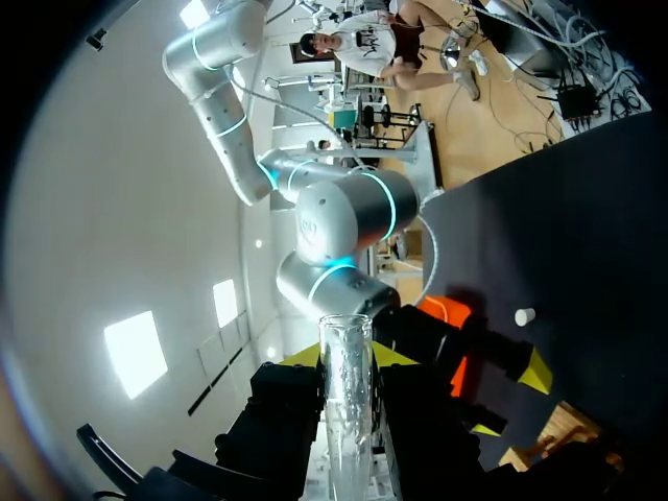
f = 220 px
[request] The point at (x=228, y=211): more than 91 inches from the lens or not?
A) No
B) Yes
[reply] B
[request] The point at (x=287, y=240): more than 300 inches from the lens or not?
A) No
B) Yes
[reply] A
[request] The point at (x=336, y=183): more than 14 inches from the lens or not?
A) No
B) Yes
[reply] A
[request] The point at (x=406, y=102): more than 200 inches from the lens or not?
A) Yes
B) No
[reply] B
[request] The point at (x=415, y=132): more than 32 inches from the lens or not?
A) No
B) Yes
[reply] B
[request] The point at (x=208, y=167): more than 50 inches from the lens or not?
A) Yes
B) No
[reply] A
